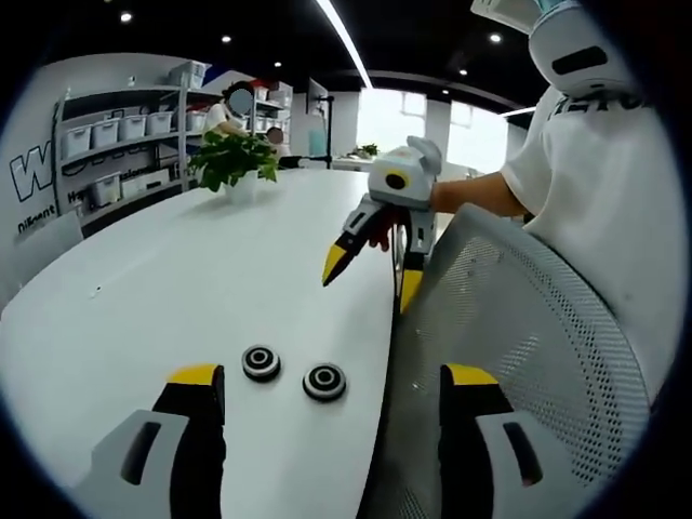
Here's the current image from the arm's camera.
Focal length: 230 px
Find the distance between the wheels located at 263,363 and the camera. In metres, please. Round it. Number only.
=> 0.22
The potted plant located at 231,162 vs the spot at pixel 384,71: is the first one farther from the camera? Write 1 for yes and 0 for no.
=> 0
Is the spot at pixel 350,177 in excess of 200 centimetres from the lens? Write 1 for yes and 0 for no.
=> 0
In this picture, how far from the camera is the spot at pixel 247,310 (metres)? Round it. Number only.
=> 0.32
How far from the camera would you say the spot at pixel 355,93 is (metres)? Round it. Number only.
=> 4.41
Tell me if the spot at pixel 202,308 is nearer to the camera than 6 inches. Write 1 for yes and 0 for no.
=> 0
